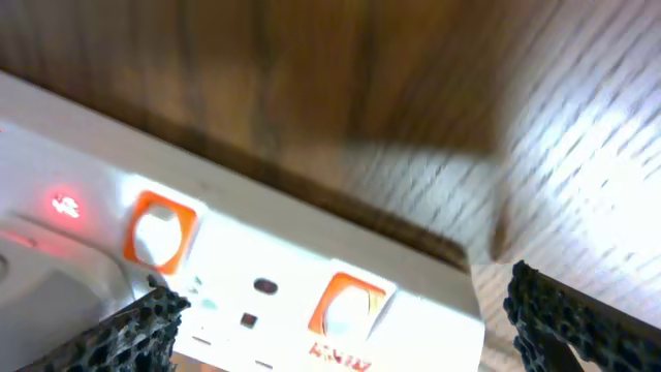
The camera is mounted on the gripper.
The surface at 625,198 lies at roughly 83 millimeters from the camera.
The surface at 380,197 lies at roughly 94 millimeters from the camera.
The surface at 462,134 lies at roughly 80 millimeters from the camera.
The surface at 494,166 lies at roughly 84 millimeters from the camera.
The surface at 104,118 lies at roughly 90 millimeters from the camera.
